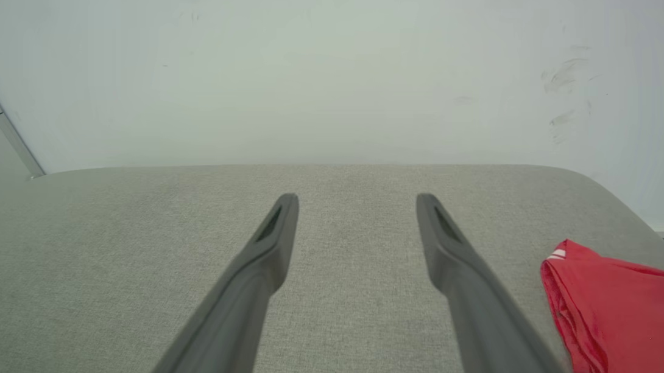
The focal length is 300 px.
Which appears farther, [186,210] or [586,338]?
[186,210]

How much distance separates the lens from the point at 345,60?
23.64 inches

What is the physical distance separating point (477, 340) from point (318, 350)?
0.212 metres

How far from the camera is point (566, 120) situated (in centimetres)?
58.1

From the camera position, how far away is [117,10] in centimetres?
62.8

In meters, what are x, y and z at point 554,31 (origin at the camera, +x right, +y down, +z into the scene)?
(0.409, -0.287, 0.508)

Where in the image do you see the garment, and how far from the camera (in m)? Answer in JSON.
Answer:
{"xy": [640, 310], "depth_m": 0.219}

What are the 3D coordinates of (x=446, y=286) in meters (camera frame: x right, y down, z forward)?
(0.031, 0.027, 0.079)

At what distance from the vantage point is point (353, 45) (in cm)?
58.4

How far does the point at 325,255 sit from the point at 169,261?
6.92 inches

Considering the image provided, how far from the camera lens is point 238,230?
378mm

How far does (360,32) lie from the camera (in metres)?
0.570

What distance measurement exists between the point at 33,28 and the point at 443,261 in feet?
3.304

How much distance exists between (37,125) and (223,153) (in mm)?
548

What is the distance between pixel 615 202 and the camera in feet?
1.280

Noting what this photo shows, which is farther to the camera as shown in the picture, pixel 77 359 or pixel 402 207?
pixel 402 207

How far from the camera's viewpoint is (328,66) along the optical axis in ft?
2.008

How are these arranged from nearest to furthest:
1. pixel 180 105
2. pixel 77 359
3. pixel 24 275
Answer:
1. pixel 77 359
2. pixel 24 275
3. pixel 180 105
